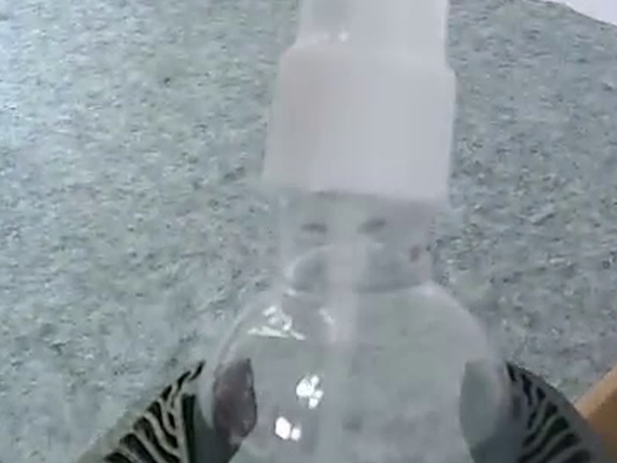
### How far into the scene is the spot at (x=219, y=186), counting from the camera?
32.7 centimetres.

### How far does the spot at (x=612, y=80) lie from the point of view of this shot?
35.1 centimetres.

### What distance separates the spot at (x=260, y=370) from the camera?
11.3 centimetres.

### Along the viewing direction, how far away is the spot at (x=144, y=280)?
29.4 centimetres.

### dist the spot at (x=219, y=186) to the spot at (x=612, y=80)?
18.7 centimetres.

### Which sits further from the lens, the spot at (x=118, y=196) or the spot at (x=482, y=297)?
The spot at (x=118, y=196).

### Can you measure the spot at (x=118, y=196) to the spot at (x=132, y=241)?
2.9 centimetres.

